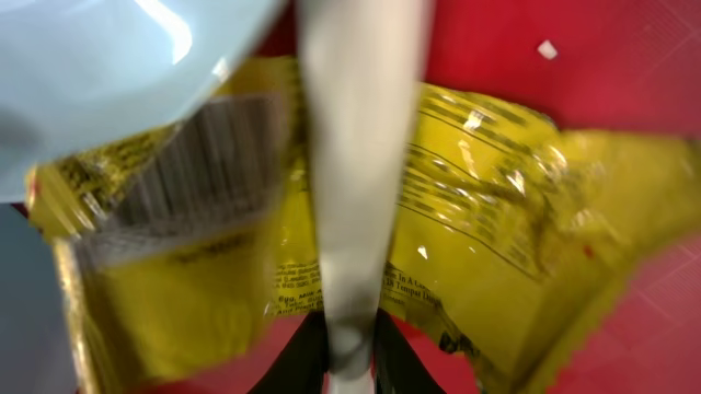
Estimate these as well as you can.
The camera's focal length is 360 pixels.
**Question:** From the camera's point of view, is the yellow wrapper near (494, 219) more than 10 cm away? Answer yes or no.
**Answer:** No

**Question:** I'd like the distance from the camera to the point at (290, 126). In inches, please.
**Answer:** Roughly 3.2 in

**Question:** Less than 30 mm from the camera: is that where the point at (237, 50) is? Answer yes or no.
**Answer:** No

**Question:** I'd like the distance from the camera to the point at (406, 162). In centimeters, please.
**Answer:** Roughly 8.6 cm

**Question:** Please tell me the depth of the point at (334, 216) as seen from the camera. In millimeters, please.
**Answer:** Roughly 87 mm

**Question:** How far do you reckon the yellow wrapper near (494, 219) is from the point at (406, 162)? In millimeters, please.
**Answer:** Roughly 25 mm

